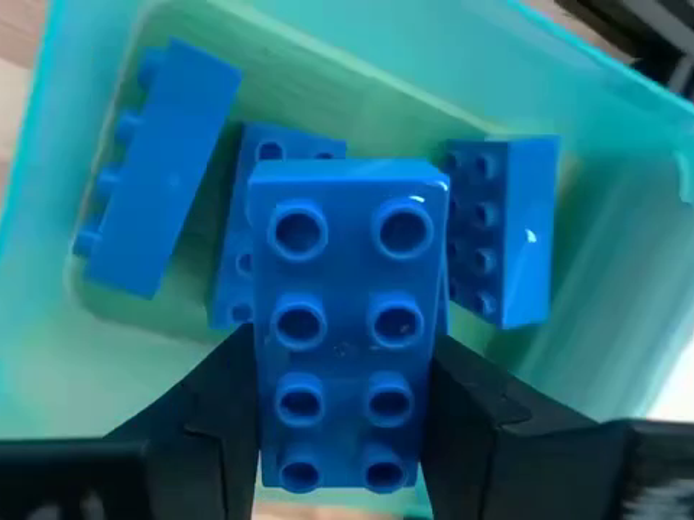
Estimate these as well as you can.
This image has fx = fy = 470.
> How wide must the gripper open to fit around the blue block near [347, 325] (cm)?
3.2 cm
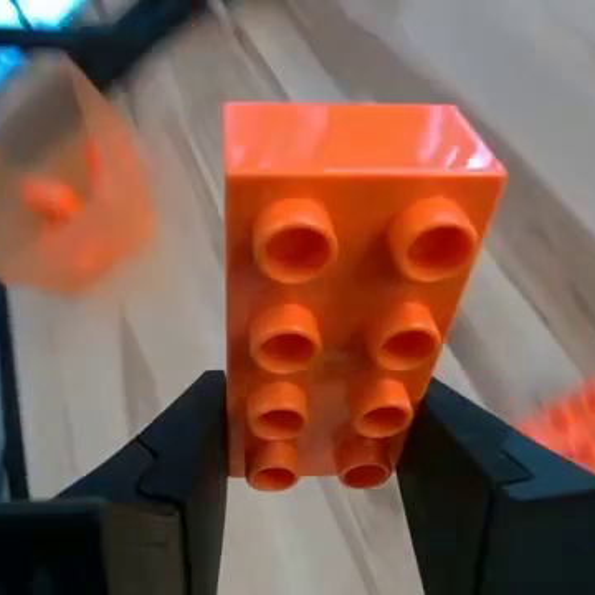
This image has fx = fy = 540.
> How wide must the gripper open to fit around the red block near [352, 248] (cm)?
3.1 cm
